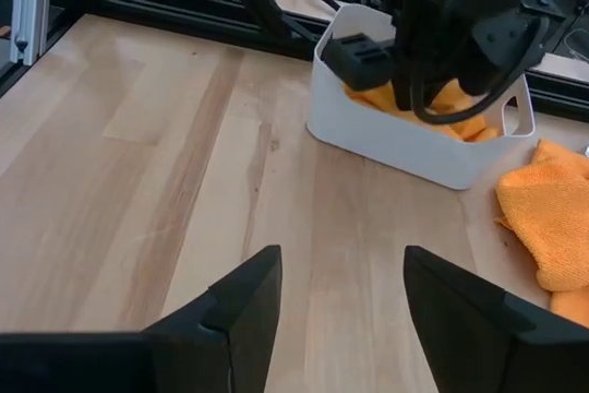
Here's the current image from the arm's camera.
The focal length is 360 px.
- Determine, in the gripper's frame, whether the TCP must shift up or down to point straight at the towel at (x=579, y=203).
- The gripper should go down.
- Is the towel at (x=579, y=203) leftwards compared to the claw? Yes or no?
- no
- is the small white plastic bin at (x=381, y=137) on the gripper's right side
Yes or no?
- yes
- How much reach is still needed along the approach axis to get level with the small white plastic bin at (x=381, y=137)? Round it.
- 22 centimeters along the approach axis.
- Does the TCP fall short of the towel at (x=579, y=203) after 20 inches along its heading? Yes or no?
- no
